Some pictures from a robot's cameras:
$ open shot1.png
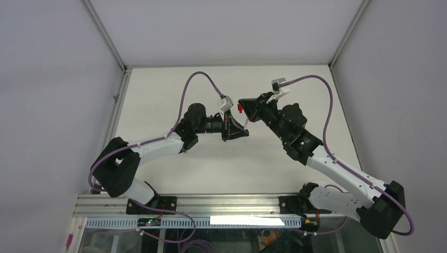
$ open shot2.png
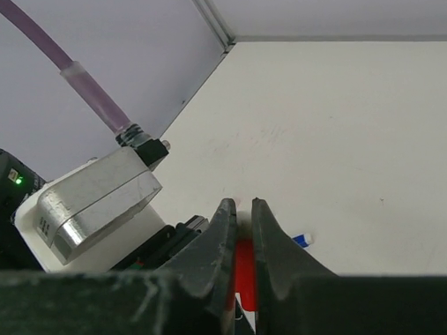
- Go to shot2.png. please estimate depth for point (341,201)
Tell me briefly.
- Its depth is about 486 millimeters.
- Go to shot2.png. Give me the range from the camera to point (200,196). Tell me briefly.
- Somewhere near 629 millimeters.
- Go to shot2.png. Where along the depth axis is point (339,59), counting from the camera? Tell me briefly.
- Approximately 657 millimeters.
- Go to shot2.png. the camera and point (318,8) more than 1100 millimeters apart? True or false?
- false
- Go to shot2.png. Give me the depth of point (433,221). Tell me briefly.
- 409 millimeters, roughly.
